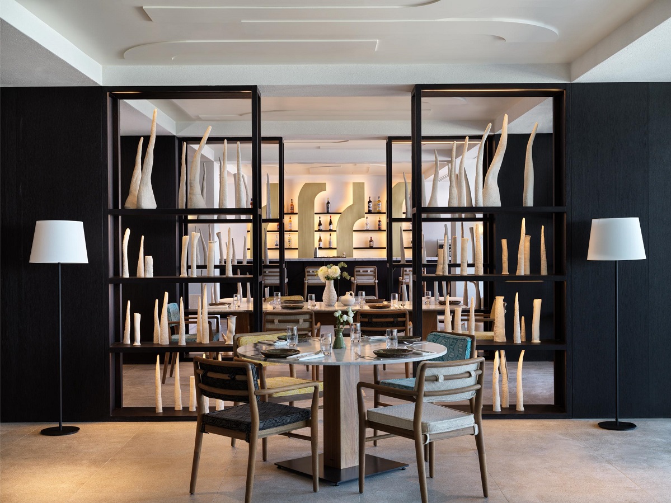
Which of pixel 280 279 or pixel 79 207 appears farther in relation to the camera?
pixel 280 279

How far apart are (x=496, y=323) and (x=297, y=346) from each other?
7.74ft

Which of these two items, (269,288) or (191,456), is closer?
(191,456)

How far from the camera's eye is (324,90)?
5856 mm

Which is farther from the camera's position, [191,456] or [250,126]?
[250,126]

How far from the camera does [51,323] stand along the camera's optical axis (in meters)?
5.50

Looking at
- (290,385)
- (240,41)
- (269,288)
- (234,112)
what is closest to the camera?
(290,385)

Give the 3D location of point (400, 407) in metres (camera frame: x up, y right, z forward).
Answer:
(-0.95, 0.40, 3.88)

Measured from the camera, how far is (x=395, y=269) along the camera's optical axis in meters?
12.5

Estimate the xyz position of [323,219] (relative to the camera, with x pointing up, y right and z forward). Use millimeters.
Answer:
(757, -274, 14781)

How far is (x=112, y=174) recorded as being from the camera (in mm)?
5731

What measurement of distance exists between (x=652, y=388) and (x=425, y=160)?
779cm

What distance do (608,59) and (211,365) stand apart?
148 inches

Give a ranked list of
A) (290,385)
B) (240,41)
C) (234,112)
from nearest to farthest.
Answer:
(290,385), (240,41), (234,112)

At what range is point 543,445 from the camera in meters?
4.80

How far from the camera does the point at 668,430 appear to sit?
518 cm

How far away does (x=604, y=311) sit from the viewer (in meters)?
5.60

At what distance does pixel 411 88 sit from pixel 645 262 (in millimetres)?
2588

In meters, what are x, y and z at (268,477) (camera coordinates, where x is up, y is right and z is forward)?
(-1.45, -0.43, 4.08)

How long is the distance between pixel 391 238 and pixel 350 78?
12.4ft

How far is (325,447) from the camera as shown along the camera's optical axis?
4.20m

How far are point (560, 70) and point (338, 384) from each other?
11.6 ft

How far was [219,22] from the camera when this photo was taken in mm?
4598
